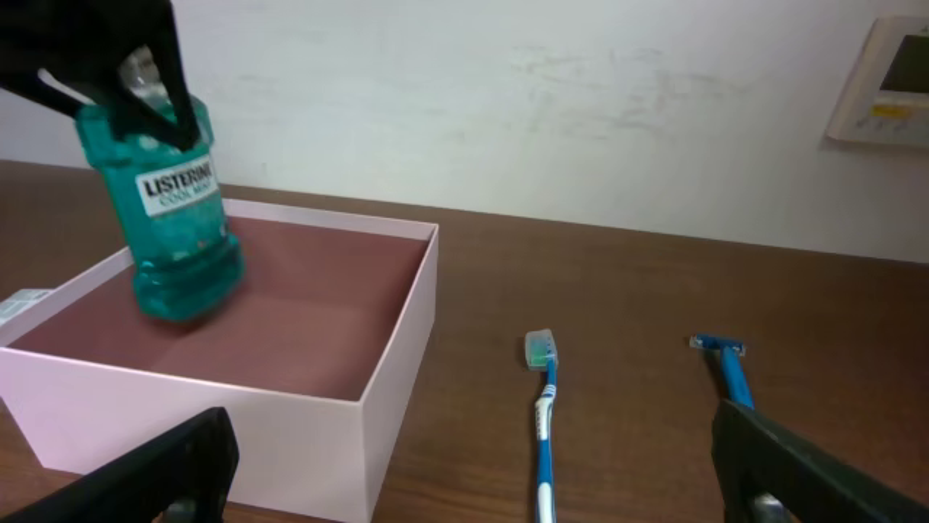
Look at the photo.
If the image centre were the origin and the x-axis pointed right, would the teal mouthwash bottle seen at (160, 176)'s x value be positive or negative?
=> Negative.
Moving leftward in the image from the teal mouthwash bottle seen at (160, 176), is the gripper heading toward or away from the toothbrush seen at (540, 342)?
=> Away from.
